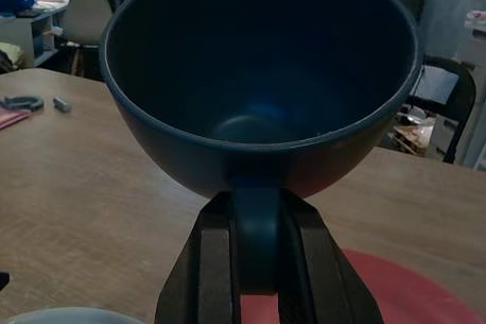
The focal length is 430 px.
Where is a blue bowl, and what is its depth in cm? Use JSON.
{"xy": [257, 69], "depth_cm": 17.3}
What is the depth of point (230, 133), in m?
0.170
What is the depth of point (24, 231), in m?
0.389
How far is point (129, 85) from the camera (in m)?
0.135
